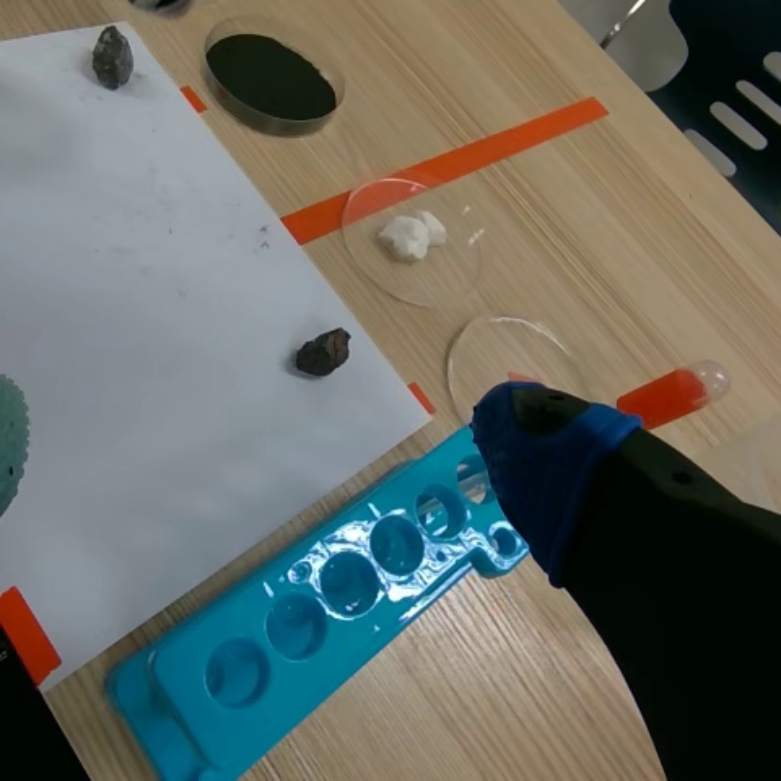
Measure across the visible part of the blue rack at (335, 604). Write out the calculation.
Real size ≈ 5.2 cm
Edge pixels: (279, 555), (358, 666)
Apparent size = √((358 - 279)² + (666 - 555)²) = 136 px
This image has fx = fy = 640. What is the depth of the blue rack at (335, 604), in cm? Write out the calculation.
Depth = focal length × real size / apparent size = 640 × 5.2 / 136 = 24.5 cm
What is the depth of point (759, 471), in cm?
38.7
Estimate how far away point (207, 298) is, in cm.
32.0
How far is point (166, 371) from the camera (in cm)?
29.7
